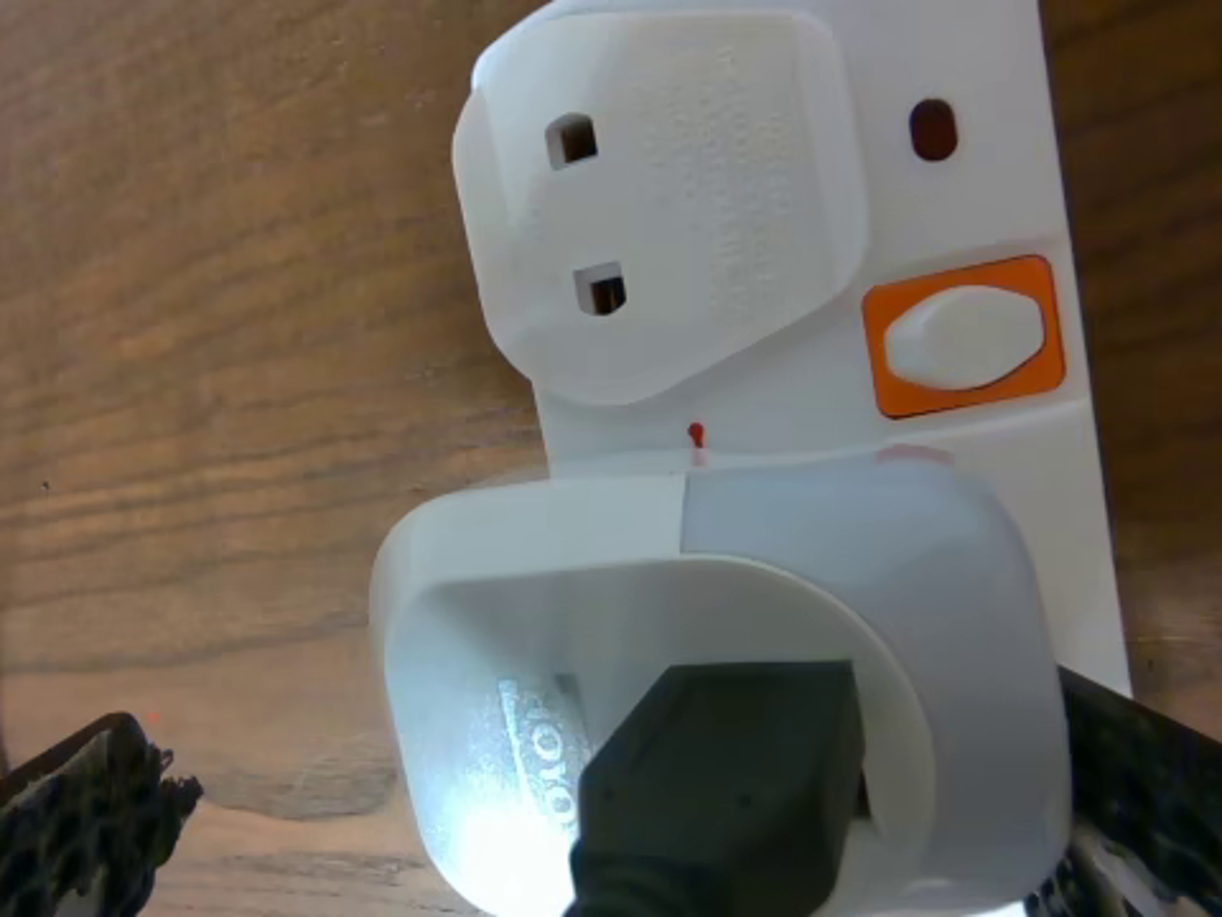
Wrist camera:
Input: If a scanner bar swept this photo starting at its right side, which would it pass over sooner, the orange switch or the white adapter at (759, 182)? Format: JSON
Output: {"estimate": "the orange switch"}
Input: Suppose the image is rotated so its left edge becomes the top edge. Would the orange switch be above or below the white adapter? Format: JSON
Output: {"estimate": "below"}
